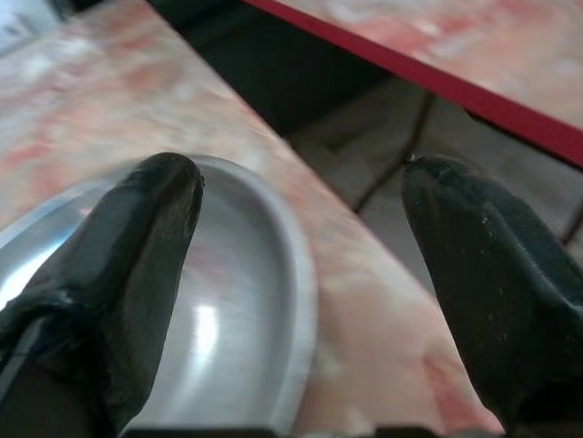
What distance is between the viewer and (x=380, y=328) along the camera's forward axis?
0.144 m

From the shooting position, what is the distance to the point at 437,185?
3.13 inches

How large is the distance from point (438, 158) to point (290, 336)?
0.276ft

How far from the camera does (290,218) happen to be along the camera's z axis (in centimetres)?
16.9

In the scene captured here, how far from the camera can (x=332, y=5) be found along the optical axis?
0.363 m

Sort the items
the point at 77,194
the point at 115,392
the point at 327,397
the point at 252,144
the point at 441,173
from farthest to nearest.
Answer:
the point at 252,144 → the point at 77,194 → the point at 327,397 → the point at 441,173 → the point at 115,392

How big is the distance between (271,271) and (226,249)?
32 mm

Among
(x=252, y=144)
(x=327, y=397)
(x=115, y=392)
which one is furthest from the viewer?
(x=252, y=144)

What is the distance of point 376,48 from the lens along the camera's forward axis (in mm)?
290

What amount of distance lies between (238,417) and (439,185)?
103mm

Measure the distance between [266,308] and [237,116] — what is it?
178 millimetres

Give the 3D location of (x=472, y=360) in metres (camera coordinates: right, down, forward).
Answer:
(0.034, 0.026, 0.072)

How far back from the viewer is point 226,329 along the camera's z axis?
0.160 meters

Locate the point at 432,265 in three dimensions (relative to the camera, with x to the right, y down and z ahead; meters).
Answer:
(0.031, 0.010, 0.085)

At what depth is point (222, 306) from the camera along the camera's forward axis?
0.168 meters

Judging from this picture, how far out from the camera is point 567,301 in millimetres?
53

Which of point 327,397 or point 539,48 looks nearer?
point 327,397

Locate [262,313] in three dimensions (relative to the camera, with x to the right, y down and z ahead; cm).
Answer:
(-1.2, 3.8, 15.9)

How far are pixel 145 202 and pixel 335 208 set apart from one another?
0.439ft

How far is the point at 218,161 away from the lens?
0.207 metres

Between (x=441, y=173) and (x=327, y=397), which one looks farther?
(x=327, y=397)

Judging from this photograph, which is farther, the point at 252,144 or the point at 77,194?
the point at 252,144

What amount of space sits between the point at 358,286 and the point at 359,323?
0.054 feet
